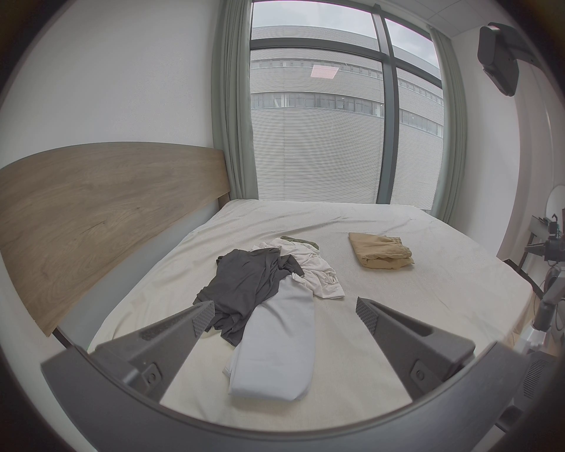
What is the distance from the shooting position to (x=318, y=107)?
46.97 inches

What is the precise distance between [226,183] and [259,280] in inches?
44.68

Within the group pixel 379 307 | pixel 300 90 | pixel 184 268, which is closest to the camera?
pixel 379 307

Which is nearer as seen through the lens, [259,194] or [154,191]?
[154,191]

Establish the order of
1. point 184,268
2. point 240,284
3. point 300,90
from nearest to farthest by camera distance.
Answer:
point 240,284, point 184,268, point 300,90

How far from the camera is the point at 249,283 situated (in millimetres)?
395

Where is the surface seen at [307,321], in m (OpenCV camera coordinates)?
(0.062, 0.231, 0.333)

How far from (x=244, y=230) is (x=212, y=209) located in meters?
0.539

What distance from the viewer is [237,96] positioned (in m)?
1.002

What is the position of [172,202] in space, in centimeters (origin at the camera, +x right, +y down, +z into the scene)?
(-52.8, -11.8, 63.5)

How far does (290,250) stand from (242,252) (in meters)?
0.179

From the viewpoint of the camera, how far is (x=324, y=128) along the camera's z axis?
1272 millimetres

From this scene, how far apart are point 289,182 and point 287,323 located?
1323 mm

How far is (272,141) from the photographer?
1.332m

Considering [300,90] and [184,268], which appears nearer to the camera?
[184,268]

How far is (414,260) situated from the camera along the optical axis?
20.57 inches

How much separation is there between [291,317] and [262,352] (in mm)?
112

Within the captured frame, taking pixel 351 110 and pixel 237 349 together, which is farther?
pixel 351 110

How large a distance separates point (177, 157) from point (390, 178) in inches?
70.01

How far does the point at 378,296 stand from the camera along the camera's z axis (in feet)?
1.298

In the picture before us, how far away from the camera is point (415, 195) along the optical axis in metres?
1.374

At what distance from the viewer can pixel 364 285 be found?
1.459ft

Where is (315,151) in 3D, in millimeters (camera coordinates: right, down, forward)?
(328, -717, 1356)
